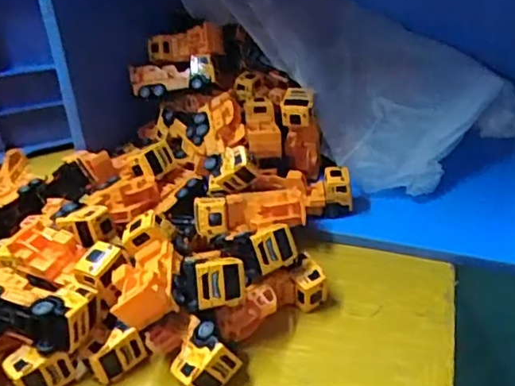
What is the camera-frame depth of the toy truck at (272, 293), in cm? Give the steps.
Edge pixels: (220, 336), (324, 273)
True size parallel to the image plane ≈ 10.3 cm
Size in the image = √((324 - 220)² + (336 - 273)²) = 122 px
Focal length ≈ 570 px
Distance from the camera = focal length × true size / size in the image = 570 × 10.3 / 122 = 48.1 cm
